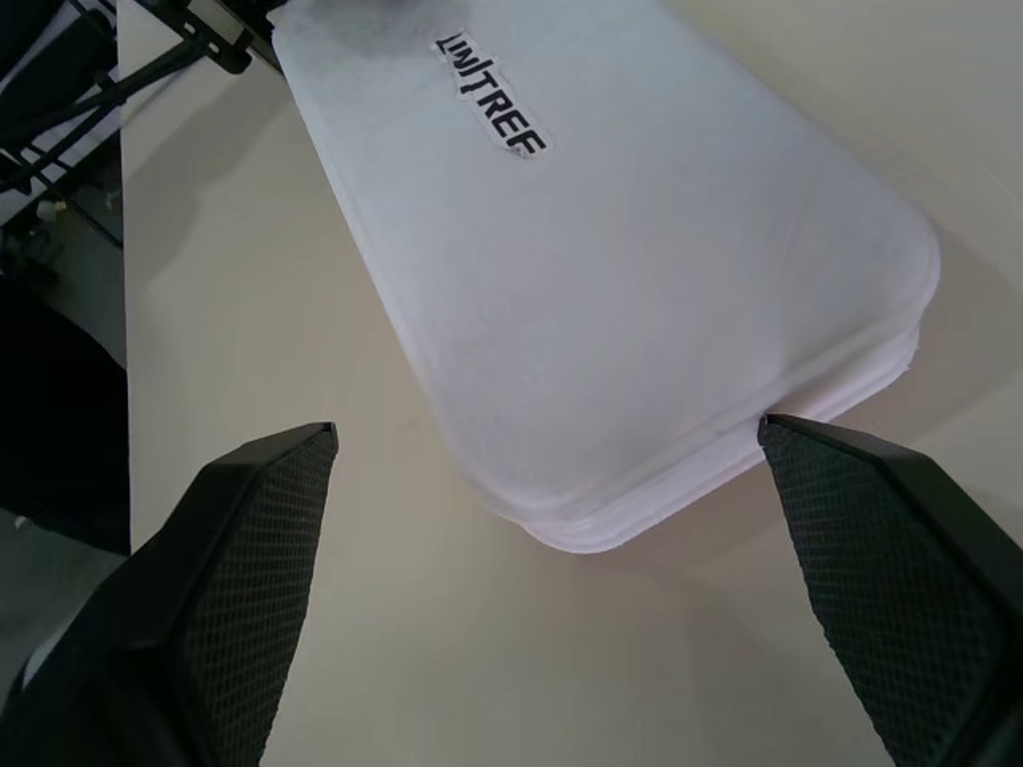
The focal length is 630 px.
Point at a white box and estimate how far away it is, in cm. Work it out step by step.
Position in the image: (640, 240)
Edge pixels: (387, 313), (766, 87)
Span in pixels = √((766 − 387)² + (313 − 87)²) = 441 px
True span ≈ 8.4 cm
Depth = focal length × true span / span in pixels = 630 × 8.4 / 441 = 12.0 cm
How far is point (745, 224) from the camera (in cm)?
10.5
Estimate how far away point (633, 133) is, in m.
0.124
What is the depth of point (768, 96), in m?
0.118
